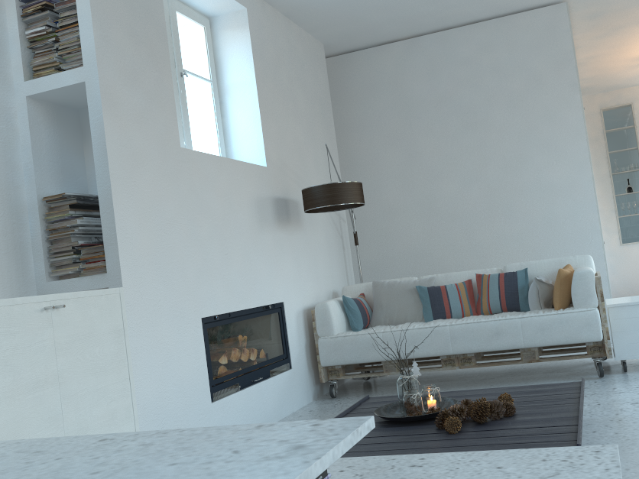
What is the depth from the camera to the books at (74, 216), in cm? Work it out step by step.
Opposite edges: (45, 218), (99, 215)
Physical size across the view ≈ 29.2 cm
Size in pixels = √((99 - 45)² + (218 - 215)²) = 54 px
Focal length ≈ 680 px
Distance from the camera = focal length · physical size / size in pixels = 680 · 29.2 / 54 = 367.7 cm
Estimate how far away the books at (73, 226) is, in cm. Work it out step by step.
Opposite edges: (47, 227), (101, 226)
Physical size across the view ≈ 29.3 cm
Size in pixels = √((101 - 47)² + (227 - 226)²) = 54 px
Distance from the camera = focal length · physical size / size in pixels = 680 · 29.3 / 54 = 369.0 cm
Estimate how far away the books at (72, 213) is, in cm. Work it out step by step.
Opposite edges: (45, 215), (99, 212)
Physical size across the view ≈ 29.2 cm
Size in pixels = √((99 - 45)² + (215 - 212)²) = 54 px
Distance from the camera = focal length · physical size / size in pixels = 680 · 29.2 / 54 = 367.7 cm
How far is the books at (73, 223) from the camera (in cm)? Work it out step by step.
Opposite edges: (47, 224), (100, 220)
Physical size across the view ≈ 28.9 cm
Size in pixels = √((100 - 47)² + (224 - 220)²) = 53 px
Distance from the camera = focal length · physical size / size in pixels = 680 · 28.9 / 53 = 370.8 cm
